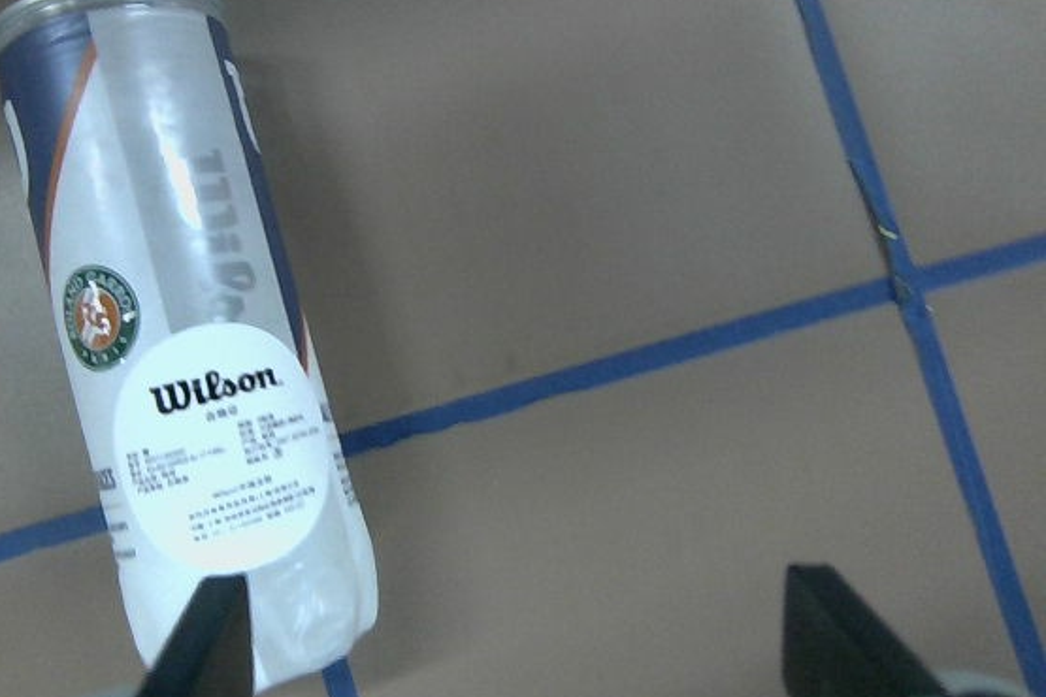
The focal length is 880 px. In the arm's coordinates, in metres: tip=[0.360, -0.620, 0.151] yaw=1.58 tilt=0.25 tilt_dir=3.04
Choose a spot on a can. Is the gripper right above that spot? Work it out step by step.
Can: pixel (213, 453)
Going straight down, the gripper lands at: (473, 500)
Gap right in the image ≈ -0.075 m
Gap up in the image ≈ 0.022 m
Image right, in the arm's axes = (cos(yaw), sin(yaw)) = (cos(1.58), sin(1.58)) = (-0.009, 1.000)
Image up, in the arm's axes = (-sin(yaw), cos(yaw)) = (-1.000, -0.009)
Move = gap right × image right + gap up × image up = -0.075 × (-0.009, 1.000) + 0.022 × (-1.000, -0.009) = (-0.021, -0.075) m
Target = tip + move = (0.360, -0.620) + (-0.021, -0.075) = (0.339, -0.695) m
Length of the move = √((-0.021)² + (-0.075)²) = 0.078 m
Lined up (within 0.02 m)? 0.078 ≥ 0.02, so no
